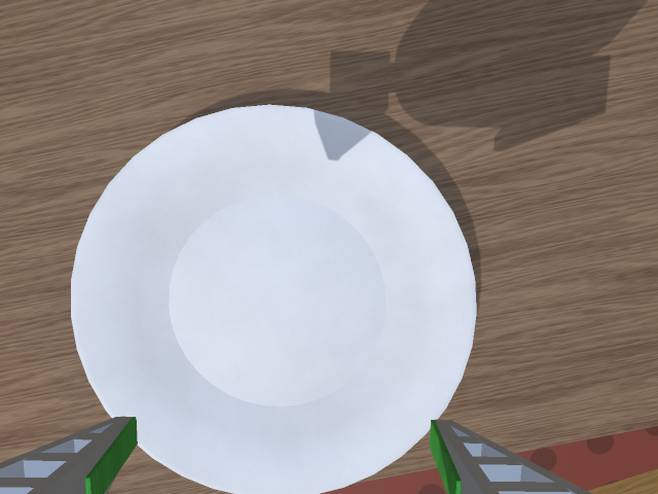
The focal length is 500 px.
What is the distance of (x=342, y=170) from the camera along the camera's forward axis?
0.285 metres

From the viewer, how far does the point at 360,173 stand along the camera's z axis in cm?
28.4

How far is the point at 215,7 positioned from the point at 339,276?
6.71 inches

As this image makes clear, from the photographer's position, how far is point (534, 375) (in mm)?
319

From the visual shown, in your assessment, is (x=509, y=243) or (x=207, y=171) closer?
(x=207, y=171)

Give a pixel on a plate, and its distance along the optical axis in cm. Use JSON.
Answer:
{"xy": [273, 301], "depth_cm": 30.6}

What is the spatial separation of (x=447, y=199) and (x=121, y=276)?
7.83 inches

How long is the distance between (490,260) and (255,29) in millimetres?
196

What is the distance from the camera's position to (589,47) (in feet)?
0.945

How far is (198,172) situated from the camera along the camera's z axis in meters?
0.284

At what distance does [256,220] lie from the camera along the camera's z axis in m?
0.298

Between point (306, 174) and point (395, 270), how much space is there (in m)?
0.078

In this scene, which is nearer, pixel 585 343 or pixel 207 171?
pixel 207 171

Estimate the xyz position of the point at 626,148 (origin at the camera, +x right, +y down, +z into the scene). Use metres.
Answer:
(0.177, -0.058, 0.297)

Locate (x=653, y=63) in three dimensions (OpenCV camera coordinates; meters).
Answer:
(0.188, -0.107, 0.290)

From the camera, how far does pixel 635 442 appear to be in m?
0.330

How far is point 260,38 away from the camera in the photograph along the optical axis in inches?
11.26

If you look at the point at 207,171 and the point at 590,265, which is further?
the point at 590,265
